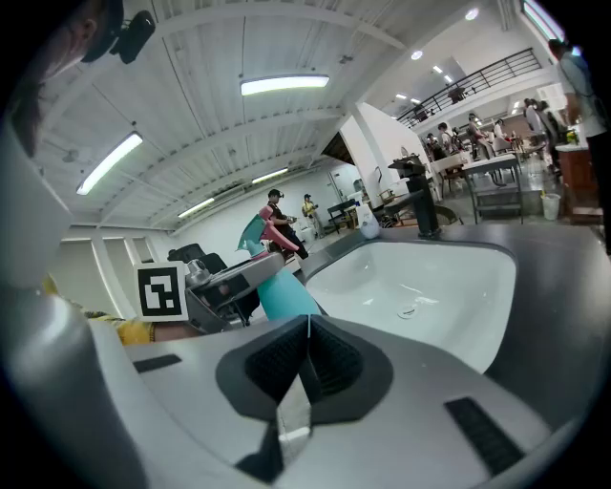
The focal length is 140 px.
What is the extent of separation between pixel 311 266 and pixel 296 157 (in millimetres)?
4406

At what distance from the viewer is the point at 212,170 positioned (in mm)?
2838

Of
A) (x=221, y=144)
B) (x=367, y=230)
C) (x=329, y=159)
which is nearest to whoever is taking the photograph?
(x=367, y=230)

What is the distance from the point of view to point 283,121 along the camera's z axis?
2.190 metres

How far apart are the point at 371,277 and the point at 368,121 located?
3.270 metres

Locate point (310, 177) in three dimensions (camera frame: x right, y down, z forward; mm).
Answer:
(116, -2267, 4636)

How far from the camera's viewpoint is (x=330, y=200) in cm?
479.0

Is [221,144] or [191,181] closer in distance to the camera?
[221,144]

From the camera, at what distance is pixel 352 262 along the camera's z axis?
0.475 metres

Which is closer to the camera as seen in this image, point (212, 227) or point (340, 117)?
point (340, 117)

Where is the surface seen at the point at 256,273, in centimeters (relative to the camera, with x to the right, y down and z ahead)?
(-6.2, 3.6, 16.9)

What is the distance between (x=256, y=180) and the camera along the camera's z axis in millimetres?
3950

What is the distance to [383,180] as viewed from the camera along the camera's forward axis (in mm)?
3003

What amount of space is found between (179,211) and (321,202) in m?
4.523

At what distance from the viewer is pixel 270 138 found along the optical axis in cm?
279.6

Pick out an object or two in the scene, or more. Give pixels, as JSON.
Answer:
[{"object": "teal bottle", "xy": [283, 291]}]

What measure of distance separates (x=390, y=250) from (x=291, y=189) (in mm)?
4611

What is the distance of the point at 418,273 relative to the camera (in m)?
0.315
